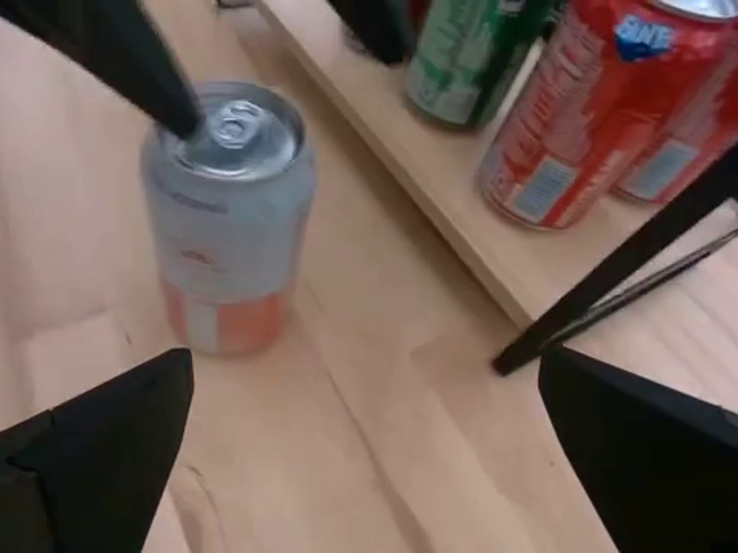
- What translation of the gripper, in its own frame, lands the fingertips on the canned beverage at (228, 178)?
- Looks like 1.7 inches to the left, 1.2 inches up and 2.7 inches forward.
- What advance is still needed to bring the fingertips level with the green aluminium drink can at (477, 39)?
- 7.8 inches forward.
- Check whether the green aluminium drink can at (477, 39) lies right of the TCP. Write 1 for yes and 0 for no.
- 1
